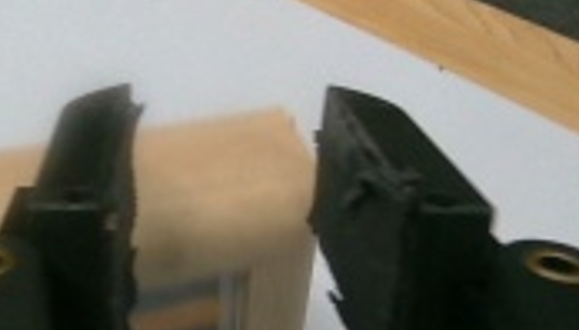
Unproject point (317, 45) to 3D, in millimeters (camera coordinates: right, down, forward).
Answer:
(13, -60, 364)

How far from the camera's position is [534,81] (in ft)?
1.299

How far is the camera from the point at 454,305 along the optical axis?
7.5 centimetres

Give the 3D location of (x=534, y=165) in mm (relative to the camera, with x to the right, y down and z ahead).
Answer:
(99, -1, 324)

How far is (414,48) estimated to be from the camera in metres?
0.405

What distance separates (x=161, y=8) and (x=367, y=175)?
1.023ft

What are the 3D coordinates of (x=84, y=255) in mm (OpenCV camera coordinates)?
(-21, 9, 72)

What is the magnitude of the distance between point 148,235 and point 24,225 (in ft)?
0.182

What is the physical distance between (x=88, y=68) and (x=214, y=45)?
6.4cm

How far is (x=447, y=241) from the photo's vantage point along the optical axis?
0.073 metres

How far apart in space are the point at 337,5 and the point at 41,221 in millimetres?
372

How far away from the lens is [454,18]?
1.403 feet

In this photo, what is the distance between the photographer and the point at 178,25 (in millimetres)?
364

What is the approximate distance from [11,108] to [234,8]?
131 millimetres

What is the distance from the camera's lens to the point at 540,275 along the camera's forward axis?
7.0 cm

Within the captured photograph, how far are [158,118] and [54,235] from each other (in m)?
0.249

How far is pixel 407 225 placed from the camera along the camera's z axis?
2.91 inches

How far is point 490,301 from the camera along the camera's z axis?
0.226 feet
